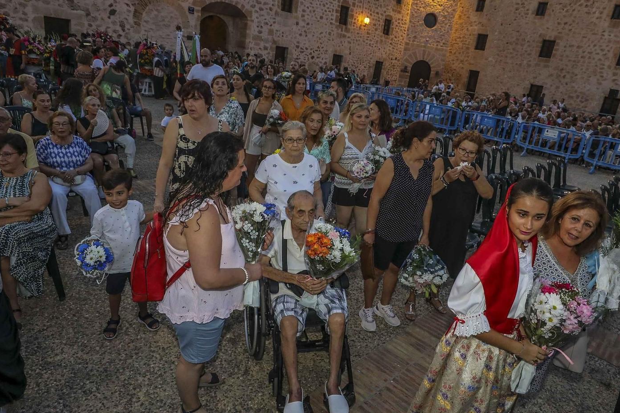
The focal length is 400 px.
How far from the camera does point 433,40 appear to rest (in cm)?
2773

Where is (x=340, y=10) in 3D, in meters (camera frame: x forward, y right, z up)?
(22.97, 1.80, 11.22)

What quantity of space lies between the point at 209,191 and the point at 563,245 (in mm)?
2120

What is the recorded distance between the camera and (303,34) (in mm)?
21711

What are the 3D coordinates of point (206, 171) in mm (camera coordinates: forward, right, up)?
(2351, -581, 200)

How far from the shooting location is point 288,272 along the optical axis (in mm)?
3198

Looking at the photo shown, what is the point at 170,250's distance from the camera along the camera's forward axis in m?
2.47

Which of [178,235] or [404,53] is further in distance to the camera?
[404,53]

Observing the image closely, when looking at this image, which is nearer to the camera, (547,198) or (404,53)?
(547,198)

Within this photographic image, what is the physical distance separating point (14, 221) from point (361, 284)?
359cm

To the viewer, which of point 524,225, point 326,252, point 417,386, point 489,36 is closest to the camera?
point 524,225

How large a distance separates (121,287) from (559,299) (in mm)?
3435

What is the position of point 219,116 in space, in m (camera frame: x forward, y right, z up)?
(5.48, -1.17, 1.20)

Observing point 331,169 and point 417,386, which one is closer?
point 417,386

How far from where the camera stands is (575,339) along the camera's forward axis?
2.60 meters

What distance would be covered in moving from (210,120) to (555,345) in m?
3.76

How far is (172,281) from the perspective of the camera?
99.5 inches

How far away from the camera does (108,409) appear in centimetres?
297

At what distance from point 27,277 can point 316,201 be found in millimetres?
2783

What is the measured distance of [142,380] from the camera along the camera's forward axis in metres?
3.25

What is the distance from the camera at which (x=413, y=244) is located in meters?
3.91

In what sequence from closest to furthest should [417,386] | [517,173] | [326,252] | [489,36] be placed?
[326,252] → [417,386] → [517,173] → [489,36]

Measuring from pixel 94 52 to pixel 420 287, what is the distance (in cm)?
1291
